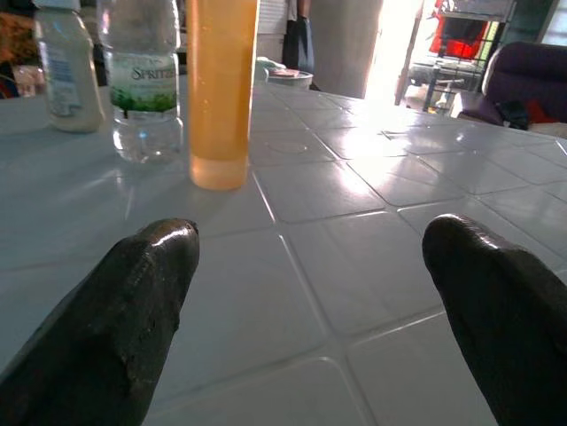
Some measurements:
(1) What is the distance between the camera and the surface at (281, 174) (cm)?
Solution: Approximately 35.5 cm.
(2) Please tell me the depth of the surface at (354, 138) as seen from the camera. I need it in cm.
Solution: Approximately 50.3 cm.
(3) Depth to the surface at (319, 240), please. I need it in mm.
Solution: Approximately 259 mm.
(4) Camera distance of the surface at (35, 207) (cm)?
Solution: Approximately 25.9 cm.
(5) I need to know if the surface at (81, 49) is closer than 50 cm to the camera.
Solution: Yes.
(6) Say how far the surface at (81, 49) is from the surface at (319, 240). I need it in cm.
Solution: Approximately 31.7 cm.
